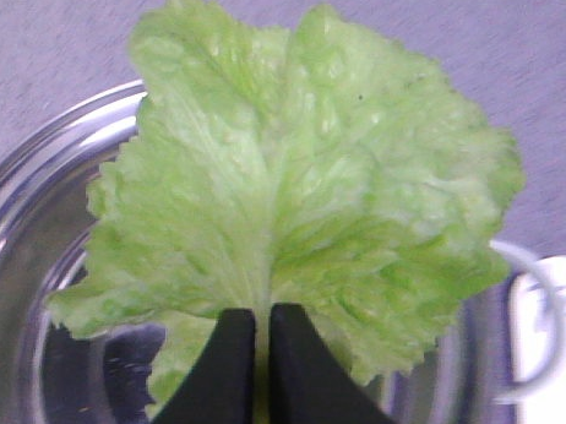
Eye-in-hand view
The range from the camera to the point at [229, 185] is 13 cm.
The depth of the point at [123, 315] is 14 cm.
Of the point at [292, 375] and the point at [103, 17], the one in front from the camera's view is the point at [292, 375].
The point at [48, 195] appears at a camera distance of 29 cm.
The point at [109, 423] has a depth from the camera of 30 cm.
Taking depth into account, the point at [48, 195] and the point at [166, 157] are 17 cm apart.
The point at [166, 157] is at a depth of 14 cm.
